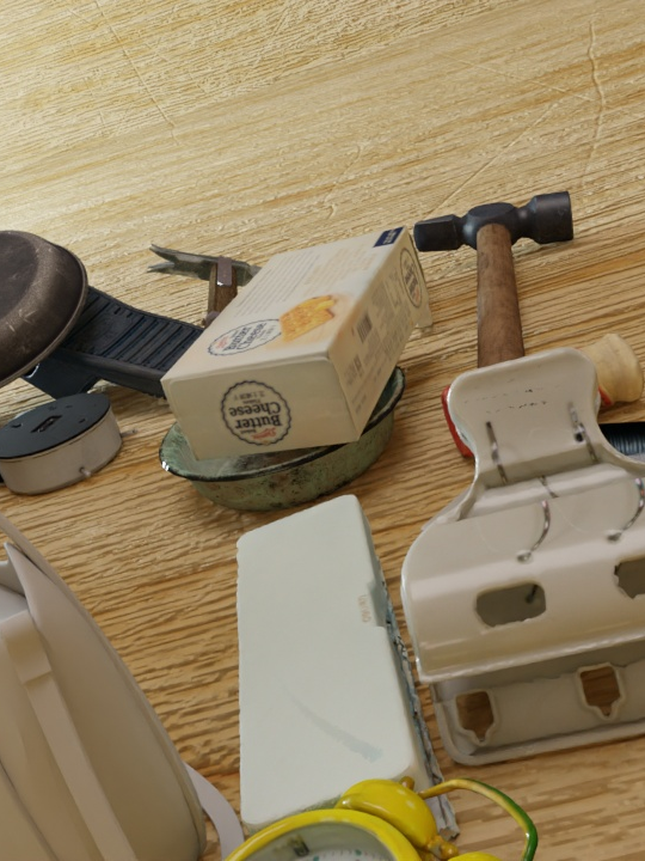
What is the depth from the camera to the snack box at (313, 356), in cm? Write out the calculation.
Edges: (161, 383), (431, 320)
Real span across the view ≈ 17.3 cm
Span in the image = √((431 - 161)² + (383 - 320)²) = 277 px
Focal length ≈ 1100 px
Distance from the camera = focal length × real span / span in the image = 1100 × 17.3 / 277 = 68.7 cm
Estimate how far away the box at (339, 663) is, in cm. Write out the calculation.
Edges: (250, 530), (331, 805)
Real span across the view ≈ 12.0 cm
Span in the image = √((331 - 250)² + (805 - 530)²) = 287 px
Distance from the camera = focal length × real span / span in the image = 1100 × 12.0 / 287 = 46.0 cm
